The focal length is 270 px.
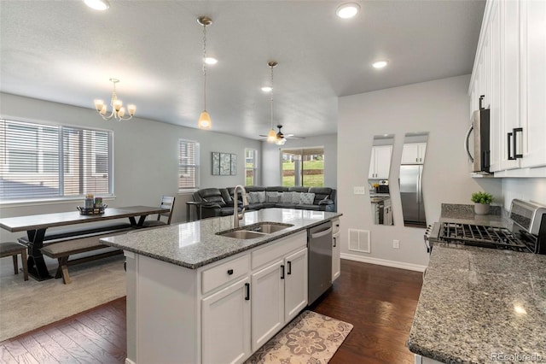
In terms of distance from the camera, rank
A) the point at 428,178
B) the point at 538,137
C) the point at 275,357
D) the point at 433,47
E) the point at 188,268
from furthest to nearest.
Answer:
the point at 428,178 > the point at 433,47 > the point at 275,357 > the point at 188,268 > the point at 538,137

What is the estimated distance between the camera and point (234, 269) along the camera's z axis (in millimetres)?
1713

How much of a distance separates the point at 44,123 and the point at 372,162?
18.5 feet

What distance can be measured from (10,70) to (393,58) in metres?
4.61

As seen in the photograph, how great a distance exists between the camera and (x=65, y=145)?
200 inches

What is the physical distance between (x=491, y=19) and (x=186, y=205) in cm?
700

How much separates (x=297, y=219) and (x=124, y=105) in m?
4.22

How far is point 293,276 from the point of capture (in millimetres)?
2367

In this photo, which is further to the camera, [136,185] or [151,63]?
[136,185]

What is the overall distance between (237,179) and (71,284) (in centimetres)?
611

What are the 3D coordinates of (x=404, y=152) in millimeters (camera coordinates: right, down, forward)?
(1882, -420, 3869)

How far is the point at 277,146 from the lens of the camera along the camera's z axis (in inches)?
383

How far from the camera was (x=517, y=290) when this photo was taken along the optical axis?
1.00 m

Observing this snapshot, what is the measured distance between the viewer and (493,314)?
835 mm

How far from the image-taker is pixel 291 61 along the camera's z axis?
3.12m

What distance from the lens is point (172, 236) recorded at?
2045mm

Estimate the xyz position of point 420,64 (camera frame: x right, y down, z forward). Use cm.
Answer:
(171, -137, 315)

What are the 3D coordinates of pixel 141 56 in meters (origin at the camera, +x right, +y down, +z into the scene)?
(-1.45, -1.37, 2.98)

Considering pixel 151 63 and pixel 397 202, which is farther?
pixel 397 202

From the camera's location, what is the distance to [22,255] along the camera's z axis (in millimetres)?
3439

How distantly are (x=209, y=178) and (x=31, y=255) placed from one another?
4.82 metres

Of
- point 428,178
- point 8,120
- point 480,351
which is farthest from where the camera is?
point 8,120

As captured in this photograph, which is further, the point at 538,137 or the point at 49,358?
the point at 49,358
